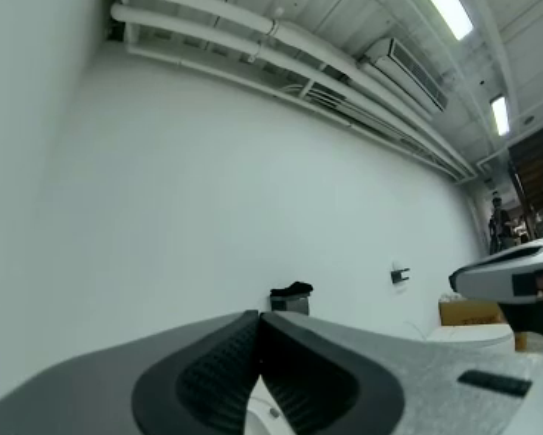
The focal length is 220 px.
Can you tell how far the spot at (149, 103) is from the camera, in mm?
1112

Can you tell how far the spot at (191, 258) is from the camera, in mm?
960

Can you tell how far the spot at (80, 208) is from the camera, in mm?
763

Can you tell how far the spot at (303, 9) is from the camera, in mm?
1317

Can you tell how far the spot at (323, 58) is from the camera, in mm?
1389

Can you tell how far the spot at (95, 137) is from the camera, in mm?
883

